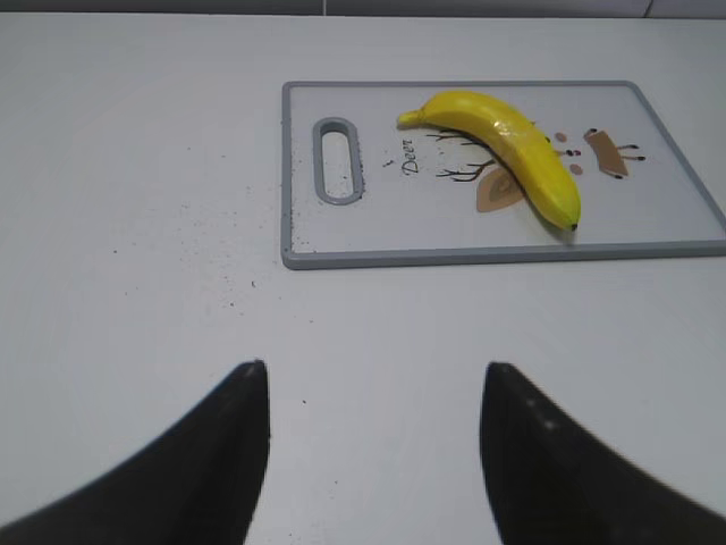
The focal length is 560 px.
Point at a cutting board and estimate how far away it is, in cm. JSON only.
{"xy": [500, 244], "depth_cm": 42.7}
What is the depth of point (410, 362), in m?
0.367
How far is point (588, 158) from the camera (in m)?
0.491
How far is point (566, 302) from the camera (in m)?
0.400
